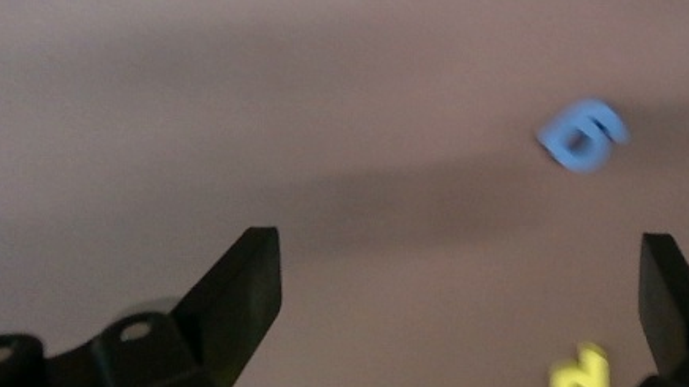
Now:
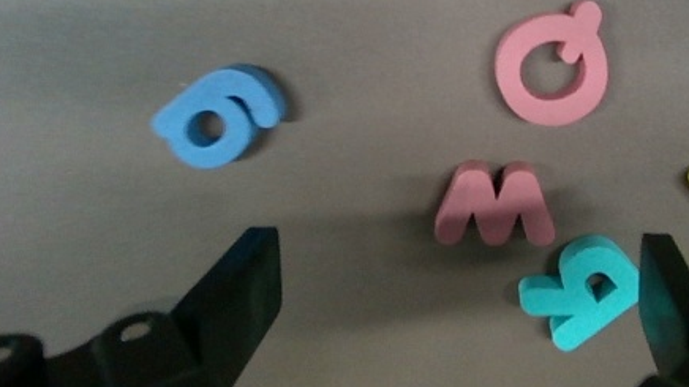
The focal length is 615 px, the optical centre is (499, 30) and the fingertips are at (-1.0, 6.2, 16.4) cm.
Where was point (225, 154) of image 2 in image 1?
[595, 162]
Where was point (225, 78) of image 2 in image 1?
[591, 108]
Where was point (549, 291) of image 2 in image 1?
out of view
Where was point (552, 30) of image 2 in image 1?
out of view
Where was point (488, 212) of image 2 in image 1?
out of view
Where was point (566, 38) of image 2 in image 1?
out of view
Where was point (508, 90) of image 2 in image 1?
out of view
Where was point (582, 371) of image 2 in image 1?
out of view
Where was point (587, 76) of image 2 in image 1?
out of view
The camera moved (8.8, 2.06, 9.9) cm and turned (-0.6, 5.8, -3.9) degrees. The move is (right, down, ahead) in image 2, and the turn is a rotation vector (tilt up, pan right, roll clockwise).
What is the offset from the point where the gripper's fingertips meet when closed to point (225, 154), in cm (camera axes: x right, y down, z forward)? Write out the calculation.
Same point in image 1: (595, 162)
Lens distortion: small
Without the rotation = (595, 162) rotated by (0.6, -5.8, 3.9) degrees = (523, 158)
Parallax in x = 523 - 225 = 298 px
Pixels from centre = 523 - 499 = 24 px
Depth = (focal length * move right - pixels from centre * move ahead) / parallax = (615 * 8.8 - 24 * 9.9) / 298 = (5412 - 237.6) / 298 = 5174.4 / 298 = 17.4 cm
Right of the camera = (x - centre x) * depth / focal length = (225 - 499) * 17.4 / 615 = -7.8 cm
Down from the camera = (y - centre y) * depth / focal length = (154 - 30) * 17.4 / 615 = 3.5 cm
From the fingertips = (right, down, depth) - fingertips = (-7.8, 3.5, 17.4) - (-1.0, 6.2, 16.4) = (-6.8, -2.7, 1.0) cm
Is that point where the fingertips would close? no
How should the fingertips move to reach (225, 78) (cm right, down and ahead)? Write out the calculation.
Same point in image 1: (591, 108)
Lens distortion: small
Without the rotation = (591, 108) rotated by (0.6, -5.8, 3.9) degrees = (523, 105)
Parallax in x = 523 - 225 = 298 px
Pixels from centre = 523 - 499 = 24 px
Depth = (focal length * move right - pixels from centre * move ahead) / parallax = (615 * 8.8 - 24 * 9.9) / 298 = (5412 - 237.6) / 298 = 5174.4 / 298 = 17.4 cm
Right of the camera = (x - centre x) * depth / focal length = (225 - 499) * 17.4 / 615 = -7.8 cm
Down from the camera = (y - centre y) * depth / focal length = (78 - 30) * 17.4 / 615 = 1.4 cm
From the fingertips = (right, down, depth) - fingertips = (-7.8, 1.4, 17.4) - (-1.0, 6.2, 16.4) = (-6.8, -4.8, 1.0) cm
Is that point where the fingertips would close? no
